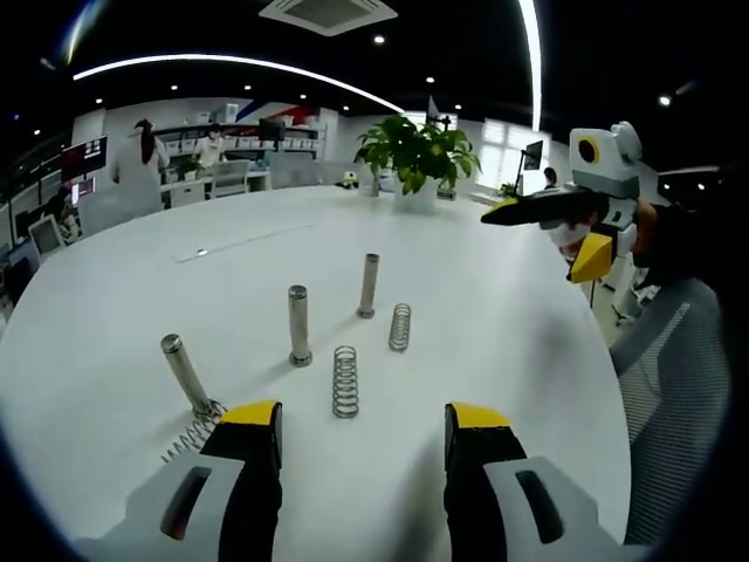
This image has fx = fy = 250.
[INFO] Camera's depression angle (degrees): 26 degrees
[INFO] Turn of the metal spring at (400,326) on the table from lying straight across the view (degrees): 82 degrees
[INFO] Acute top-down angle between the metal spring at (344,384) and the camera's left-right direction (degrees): 83 degrees
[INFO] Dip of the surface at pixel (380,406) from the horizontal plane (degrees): 0 degrees
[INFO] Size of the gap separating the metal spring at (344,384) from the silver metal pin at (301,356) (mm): 15 millimeters
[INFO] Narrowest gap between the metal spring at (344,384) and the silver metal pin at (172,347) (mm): 73 millimeters
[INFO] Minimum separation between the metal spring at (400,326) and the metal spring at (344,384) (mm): 30 millimeters
